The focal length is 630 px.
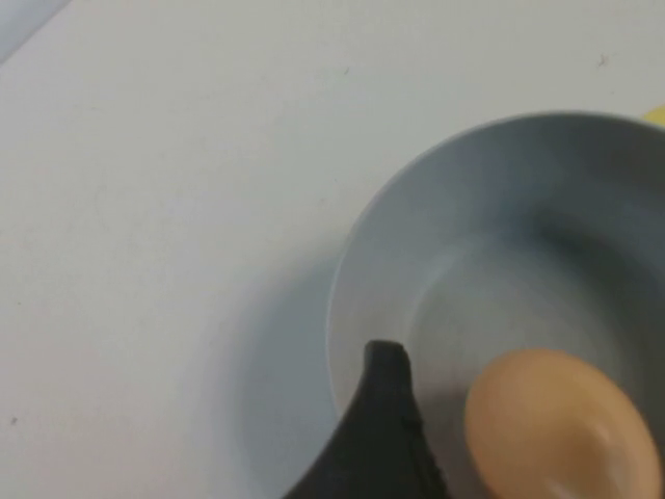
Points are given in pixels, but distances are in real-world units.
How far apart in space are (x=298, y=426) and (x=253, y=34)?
0.18m

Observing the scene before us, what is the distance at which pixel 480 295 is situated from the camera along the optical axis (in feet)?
0.69

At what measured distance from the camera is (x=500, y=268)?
0.689ft

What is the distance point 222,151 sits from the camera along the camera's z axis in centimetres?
27.6

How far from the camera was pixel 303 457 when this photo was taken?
21.7 cm

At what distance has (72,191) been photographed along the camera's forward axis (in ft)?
0.95

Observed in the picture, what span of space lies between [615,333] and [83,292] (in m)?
0.21

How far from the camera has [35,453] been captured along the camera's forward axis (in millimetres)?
248

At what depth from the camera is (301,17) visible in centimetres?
29.2

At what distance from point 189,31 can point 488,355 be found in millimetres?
210

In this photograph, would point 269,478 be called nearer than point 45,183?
Yes

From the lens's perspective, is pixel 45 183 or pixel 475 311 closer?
pixel 475 311

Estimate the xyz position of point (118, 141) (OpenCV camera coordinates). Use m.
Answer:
(-0.099, -0.052, 0.293)

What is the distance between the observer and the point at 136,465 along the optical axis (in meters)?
0.23

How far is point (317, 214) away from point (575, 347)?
108mm

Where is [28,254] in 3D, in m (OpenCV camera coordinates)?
(-0.136, 0.000, 0.284)

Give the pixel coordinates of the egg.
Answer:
[561, 426]
